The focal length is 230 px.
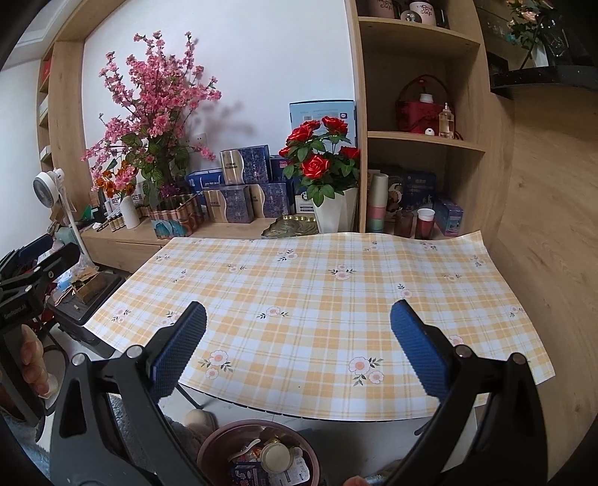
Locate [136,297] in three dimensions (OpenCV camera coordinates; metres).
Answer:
(-0.488, 0.171, 0.548)

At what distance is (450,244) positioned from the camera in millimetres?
682

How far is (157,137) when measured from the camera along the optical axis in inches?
35.57

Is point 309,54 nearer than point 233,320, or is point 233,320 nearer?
point 233,320

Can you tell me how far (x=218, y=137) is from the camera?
1065 mm

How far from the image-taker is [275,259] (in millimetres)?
695

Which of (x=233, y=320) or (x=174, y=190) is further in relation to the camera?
(x=174, y=190)

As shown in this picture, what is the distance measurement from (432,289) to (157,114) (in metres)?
1.218

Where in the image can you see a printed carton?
[246, 473]

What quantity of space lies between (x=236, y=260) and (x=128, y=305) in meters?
0.377

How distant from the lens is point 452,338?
37.0cm

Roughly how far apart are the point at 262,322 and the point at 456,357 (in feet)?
1.499

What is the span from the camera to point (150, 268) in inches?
26.84

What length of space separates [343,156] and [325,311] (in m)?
0.486

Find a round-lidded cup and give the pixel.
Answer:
[276, 456]

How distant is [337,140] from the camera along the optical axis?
2.070 feet

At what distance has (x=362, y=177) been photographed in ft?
2.175

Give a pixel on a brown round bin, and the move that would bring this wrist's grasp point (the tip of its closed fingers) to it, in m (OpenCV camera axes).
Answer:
(224, 430), offset (-0.168, 0.392, 0.235)

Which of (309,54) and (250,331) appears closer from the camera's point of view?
(250,331)

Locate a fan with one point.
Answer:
(47, 189)

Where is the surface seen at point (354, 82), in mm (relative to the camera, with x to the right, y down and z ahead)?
(233, -666, 786)
